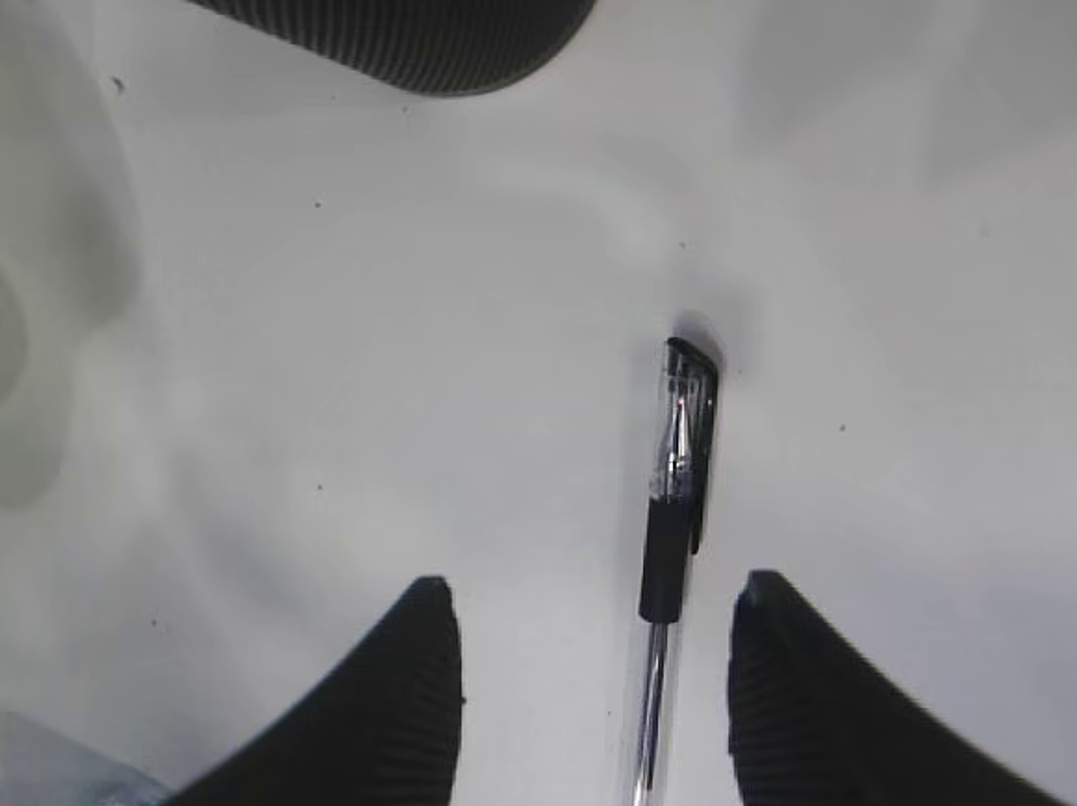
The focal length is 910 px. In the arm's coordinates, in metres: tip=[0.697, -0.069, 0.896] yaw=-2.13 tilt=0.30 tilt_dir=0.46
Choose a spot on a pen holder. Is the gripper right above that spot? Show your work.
Pen holder: at (399, 34)
Where the gripper would land: (684, 410)
Offset right in the image ≈ -0.047 m
Offset up in the image ≈ 0.078 m
Image right, in the arm's axes = (cos(yaw), sin(yaw)) = (cos(-2.13), sin(-2.13)) = (-0.531, -0.848)
Image up, in the arm's axes = (-sin(yaw), cos(yaw)) = (0.848, -0.531)
Move = offset right × image right + offset up × image up = -0.047 × (-0.531, -0.848) + 0.078 × (0.848, -0.531) = (0.091, -0.002) m
Target = tip + move = (0.697, -0.069) + (0.091, -0.002) = (0.788, -0.071) m
Length of the move = √(0.091² + (-0.002)²) = 0.091 m
Lined up (within 0.02 m)? 0.091 ≥ 0.02, so no
